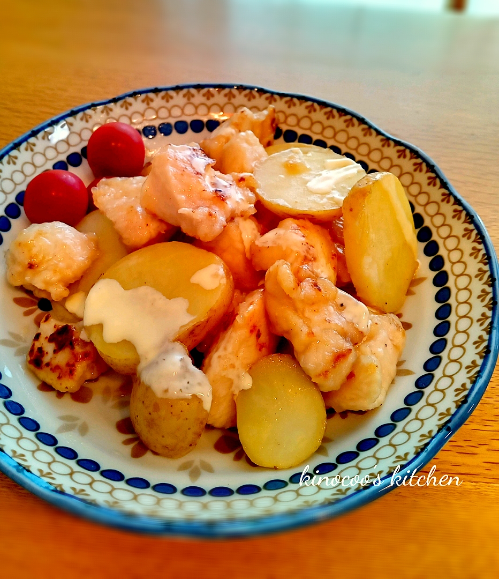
Prompt: camera to the chicken piece seen at <237, 357> longer than camera to the red cherry tomato seen at <56, 198>?
Response: No

Prompt: In terms of depth, which comes first from the camera: the boiled potato seen at <171, 284> or the point at <95, 114>? Tell me briefly.
Response: That's the boiled potato seen at <171, 284>.

Prompt: the depth at the point at <306, 369>? Tell me briefly.
Response: Approximately 8.5 inches.

Prompt: Say whether the point at <432, 341> is located less than 20 inches from the camera that shot this.
Response: Yes

Prompt: What distance separates the point at <416, 360> from the camera? Tell me briefly.
Response: 9.2 inches, roughly.

